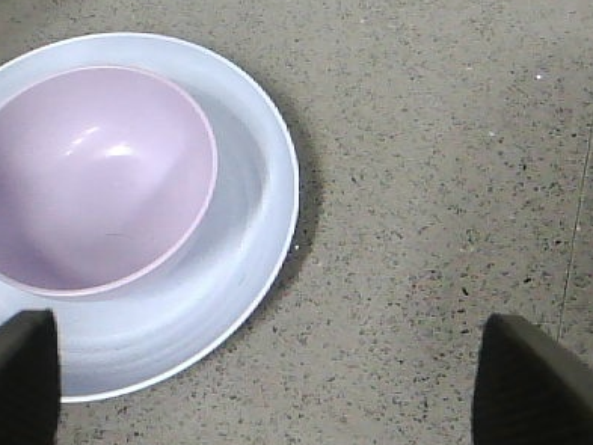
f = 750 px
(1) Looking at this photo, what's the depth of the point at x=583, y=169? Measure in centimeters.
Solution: 42.3 cm
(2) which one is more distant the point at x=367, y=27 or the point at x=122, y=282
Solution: the point at x=367, y=27
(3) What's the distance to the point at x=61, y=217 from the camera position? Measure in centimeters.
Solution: 41.0 cm
